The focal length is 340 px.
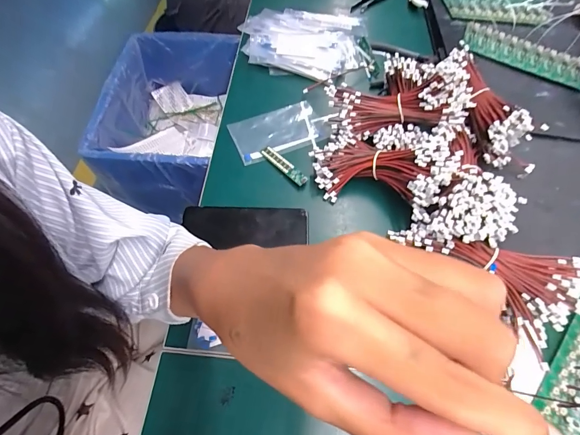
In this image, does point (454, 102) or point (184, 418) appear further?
point (454, 102)

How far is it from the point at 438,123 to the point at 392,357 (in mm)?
407

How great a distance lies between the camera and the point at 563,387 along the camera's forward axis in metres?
0.332

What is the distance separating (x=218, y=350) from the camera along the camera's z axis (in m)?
0.351

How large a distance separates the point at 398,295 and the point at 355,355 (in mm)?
22

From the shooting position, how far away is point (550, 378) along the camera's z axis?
1.120 ft

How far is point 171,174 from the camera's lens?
26.49 inches

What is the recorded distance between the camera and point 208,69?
876 mm

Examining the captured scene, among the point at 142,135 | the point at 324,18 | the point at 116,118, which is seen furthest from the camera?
the point at 142,135

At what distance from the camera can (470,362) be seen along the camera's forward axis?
3.90 inches

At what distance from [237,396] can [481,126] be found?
428mm

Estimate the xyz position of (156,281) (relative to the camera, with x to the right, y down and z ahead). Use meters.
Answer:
(-0.106, 0.051, 0.268)

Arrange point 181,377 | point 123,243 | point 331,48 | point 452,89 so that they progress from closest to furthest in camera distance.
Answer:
point 123,243, point 181,377, point 452,89, point 331,48

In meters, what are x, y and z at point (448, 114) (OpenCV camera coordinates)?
(0.200, -0.130, 0.423)

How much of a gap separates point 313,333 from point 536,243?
0.452 metres

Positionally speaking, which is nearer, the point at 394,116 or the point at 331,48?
the point at 394,116

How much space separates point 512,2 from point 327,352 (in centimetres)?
76.5

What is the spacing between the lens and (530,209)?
0.444 meters

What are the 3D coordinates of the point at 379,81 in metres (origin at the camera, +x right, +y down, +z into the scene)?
(0.144, -0.221, 0.540)

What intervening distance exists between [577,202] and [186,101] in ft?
2.830

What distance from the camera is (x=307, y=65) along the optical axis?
53.3 cm

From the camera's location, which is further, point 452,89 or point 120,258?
point 452,89

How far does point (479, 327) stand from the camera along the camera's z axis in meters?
0.101
